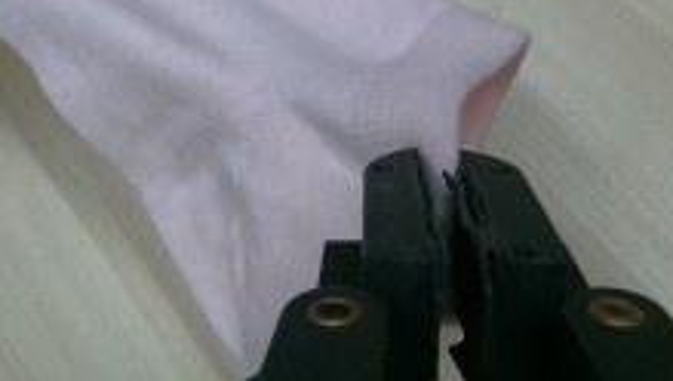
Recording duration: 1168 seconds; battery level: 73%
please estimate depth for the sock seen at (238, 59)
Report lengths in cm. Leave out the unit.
11.5
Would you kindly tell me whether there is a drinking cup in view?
No, there's no cup in view.
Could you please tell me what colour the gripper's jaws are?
The gripper's jaws are black.
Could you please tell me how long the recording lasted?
The recording lasted 1168 seconds.
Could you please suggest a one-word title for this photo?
Fabric
